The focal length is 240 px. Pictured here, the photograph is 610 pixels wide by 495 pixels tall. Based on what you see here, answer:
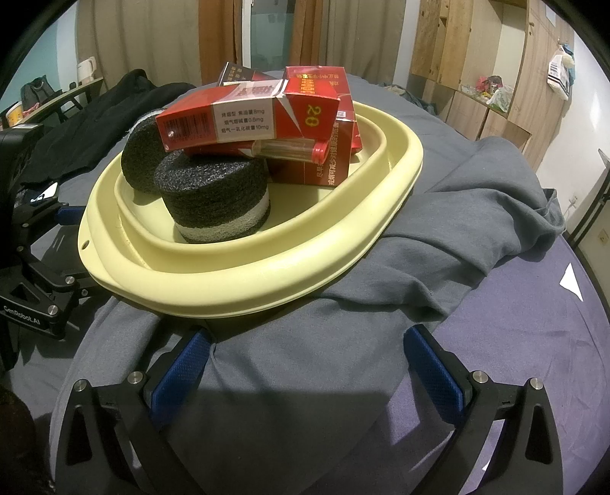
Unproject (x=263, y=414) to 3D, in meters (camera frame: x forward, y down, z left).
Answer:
(0.091, 0.074, 0.020)

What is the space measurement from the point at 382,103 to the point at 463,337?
40.5 cm

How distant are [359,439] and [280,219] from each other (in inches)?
5.54

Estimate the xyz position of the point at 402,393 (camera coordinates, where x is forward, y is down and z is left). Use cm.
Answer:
(10.1, 7.2, -4.9)

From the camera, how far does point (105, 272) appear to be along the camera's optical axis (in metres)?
0.094

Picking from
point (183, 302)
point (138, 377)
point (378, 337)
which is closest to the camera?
point (138, 377)

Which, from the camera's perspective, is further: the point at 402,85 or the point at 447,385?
the point at 402,85

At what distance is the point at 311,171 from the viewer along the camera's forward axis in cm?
17.2

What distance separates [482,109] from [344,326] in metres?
1.848

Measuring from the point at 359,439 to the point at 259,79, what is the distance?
31.2 centimetres

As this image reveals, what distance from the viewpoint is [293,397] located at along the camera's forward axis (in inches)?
3.78

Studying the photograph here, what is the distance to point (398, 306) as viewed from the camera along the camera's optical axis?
128mm

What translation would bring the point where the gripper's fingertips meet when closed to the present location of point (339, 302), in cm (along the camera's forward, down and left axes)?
(-0.4, -1.1, -1.6)

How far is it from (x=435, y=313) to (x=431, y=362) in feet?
0.158

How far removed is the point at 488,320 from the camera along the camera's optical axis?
122mm

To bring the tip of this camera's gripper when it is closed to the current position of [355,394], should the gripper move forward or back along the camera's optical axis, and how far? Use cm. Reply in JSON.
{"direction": "back", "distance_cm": 3.0}

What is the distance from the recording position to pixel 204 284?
8.9cm

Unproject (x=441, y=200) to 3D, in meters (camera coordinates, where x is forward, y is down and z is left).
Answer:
(0.149, -0.039, -0.097)

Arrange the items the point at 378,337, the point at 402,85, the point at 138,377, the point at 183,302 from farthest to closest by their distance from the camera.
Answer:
the point at 402,85 > the point at 378,337 > the point at 183,302 > the point at 138,377

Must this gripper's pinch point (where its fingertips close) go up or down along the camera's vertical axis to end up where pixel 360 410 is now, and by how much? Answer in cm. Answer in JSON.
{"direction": "down", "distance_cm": 3.8}

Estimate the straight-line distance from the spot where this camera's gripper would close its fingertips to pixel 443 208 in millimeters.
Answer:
117

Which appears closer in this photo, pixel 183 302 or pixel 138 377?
pixel 138 377

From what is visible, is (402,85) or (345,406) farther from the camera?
(402,85)

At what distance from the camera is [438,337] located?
11.8 centimetres

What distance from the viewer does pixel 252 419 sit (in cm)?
8.9

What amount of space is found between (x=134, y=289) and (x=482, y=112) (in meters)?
1.914

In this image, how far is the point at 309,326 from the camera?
0.380 ft
